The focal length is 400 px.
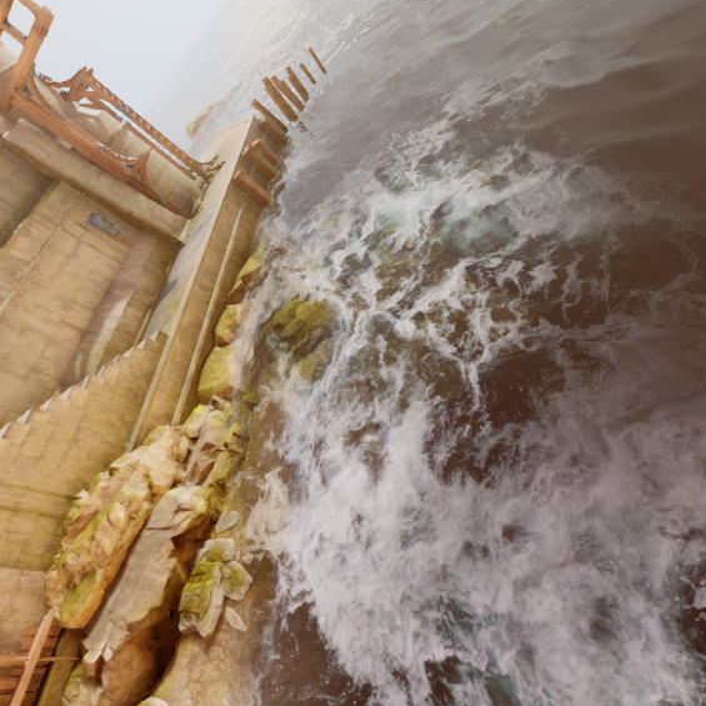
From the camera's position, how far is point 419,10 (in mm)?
16520

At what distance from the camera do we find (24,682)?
20.1ft

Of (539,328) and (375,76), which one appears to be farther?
(375,76)

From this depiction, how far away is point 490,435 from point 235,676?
520cm

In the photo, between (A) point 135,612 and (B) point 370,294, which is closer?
(A) point 135,612

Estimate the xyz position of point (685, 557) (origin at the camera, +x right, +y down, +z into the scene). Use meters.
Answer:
(3.17, 1.95, 3.76)

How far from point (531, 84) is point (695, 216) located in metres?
5.87

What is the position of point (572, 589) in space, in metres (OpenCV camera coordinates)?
(2.34, 2.51, 4.22)

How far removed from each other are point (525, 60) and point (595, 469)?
10119 millimetres

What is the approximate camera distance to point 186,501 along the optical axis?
7831 millimetres

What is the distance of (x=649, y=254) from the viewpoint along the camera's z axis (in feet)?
17.9

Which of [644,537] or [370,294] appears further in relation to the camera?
[370,294]

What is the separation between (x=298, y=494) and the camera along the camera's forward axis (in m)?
7.15

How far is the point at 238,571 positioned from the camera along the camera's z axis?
6915mm

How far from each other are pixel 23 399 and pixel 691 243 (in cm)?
1346

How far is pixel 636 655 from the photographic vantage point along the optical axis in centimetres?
369

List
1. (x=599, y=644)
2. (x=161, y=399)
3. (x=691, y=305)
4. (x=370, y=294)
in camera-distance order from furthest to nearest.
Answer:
(x=161, y=399)
(x=370, y=294)
(x=691, y=305)
(x=599, y=644)

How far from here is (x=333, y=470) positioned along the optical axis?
22.8ft

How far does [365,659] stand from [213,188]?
50.9 ft

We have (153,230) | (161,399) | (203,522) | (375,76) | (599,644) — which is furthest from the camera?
(375,76)

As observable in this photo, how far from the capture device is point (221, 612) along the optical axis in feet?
21.9

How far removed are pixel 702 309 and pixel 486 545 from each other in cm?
388

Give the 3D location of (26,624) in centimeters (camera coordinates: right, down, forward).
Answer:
(-523, 435, 654)
